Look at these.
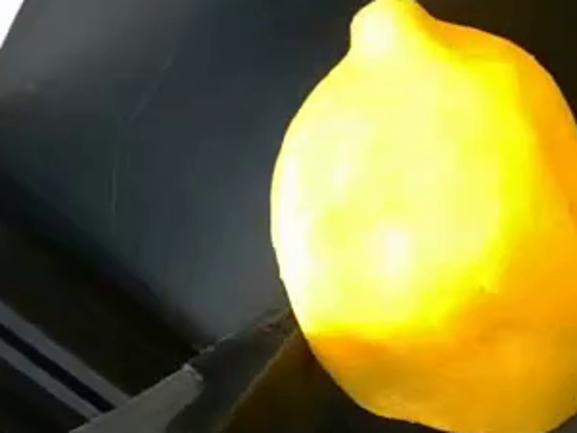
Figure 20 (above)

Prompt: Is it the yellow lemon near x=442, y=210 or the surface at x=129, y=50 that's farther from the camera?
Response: surface at x=129, y=50

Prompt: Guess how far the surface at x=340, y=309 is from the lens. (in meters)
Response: 0.079

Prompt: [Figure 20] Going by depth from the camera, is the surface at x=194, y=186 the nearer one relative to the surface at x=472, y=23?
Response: No

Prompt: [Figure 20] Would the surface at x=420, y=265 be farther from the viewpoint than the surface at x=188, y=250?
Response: No

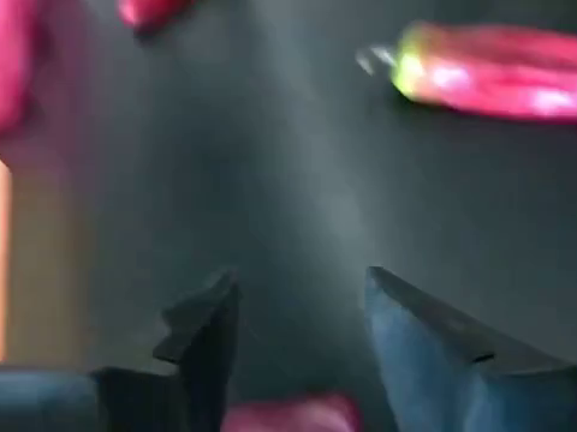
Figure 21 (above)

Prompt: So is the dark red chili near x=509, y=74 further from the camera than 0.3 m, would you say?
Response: No

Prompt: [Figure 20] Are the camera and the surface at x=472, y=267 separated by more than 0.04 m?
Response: Yes

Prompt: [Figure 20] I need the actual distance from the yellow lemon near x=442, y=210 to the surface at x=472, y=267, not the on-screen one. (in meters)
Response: 0.008

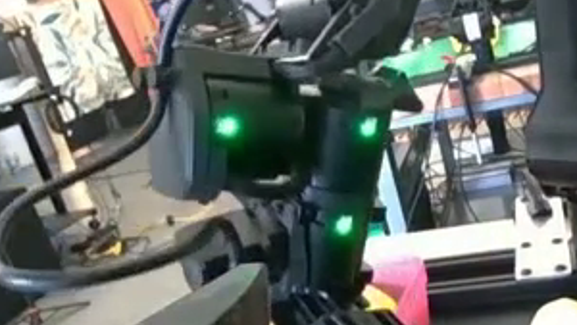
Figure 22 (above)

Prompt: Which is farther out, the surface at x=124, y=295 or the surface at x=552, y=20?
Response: surface at x=124, y=295

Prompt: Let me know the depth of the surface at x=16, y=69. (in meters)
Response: 4.159

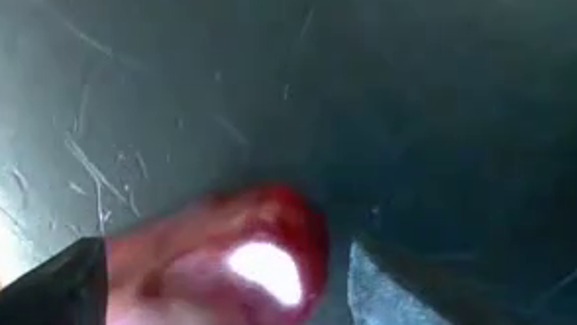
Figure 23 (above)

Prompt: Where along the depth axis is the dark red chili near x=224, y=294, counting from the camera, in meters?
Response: 0.116

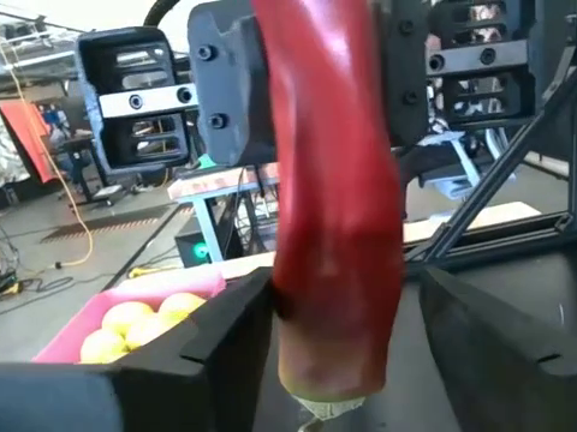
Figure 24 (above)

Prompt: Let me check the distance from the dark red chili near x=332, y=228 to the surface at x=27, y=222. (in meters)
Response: 5.836

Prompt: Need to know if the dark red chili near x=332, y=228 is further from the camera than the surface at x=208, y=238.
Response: No

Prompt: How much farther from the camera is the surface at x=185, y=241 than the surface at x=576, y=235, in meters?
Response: 1.630

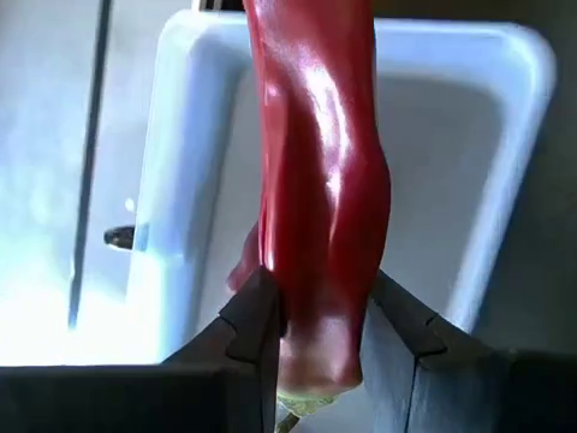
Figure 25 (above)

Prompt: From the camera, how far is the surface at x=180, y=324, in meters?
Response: 0.295

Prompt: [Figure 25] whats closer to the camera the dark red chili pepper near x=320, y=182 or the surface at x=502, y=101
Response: dark red chili pepper near x=320, y=182

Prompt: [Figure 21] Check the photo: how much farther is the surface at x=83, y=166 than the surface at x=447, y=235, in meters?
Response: 0.080

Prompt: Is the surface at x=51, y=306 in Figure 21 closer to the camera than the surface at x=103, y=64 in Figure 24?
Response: No

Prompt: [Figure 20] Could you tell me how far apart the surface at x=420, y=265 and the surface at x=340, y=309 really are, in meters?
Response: 0.013

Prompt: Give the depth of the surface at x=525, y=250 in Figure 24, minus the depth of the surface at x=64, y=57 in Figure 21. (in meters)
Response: 0.164

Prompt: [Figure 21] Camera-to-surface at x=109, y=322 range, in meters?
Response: 0.236

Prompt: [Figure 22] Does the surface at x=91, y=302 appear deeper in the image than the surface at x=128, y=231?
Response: No

